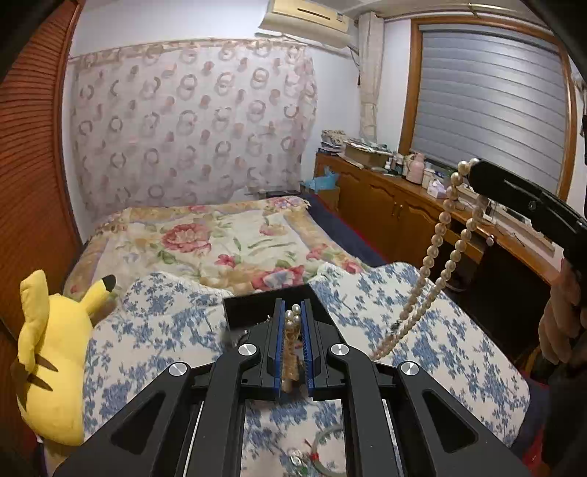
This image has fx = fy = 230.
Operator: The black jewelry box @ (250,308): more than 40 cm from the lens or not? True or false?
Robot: false
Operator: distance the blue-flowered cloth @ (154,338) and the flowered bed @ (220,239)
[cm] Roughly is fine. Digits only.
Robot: 81
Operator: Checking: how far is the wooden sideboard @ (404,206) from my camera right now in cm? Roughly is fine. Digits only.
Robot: 143
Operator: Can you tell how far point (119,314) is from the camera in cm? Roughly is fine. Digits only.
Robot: 50
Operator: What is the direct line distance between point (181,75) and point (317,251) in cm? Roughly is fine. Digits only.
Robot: 180
